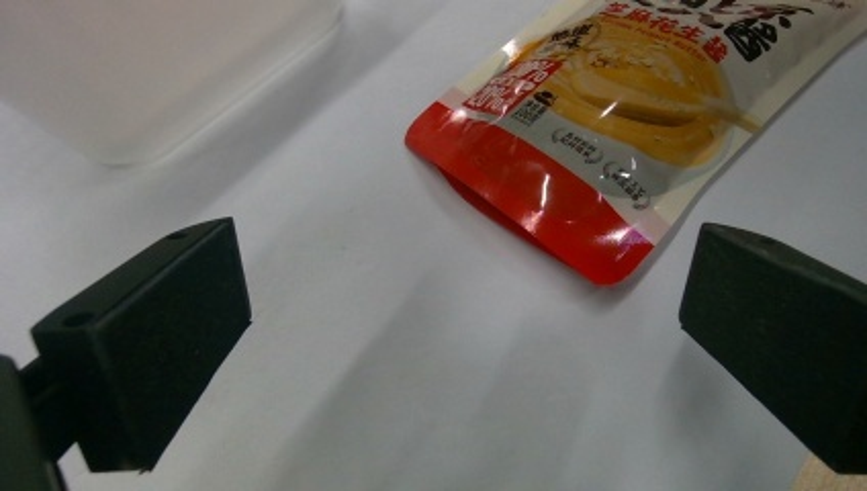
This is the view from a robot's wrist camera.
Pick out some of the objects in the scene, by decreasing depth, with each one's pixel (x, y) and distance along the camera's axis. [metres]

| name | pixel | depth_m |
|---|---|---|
| white plastic container | [119, 80] | 0.149 |
| red sauce packet | [589, 134] | 0.132 |

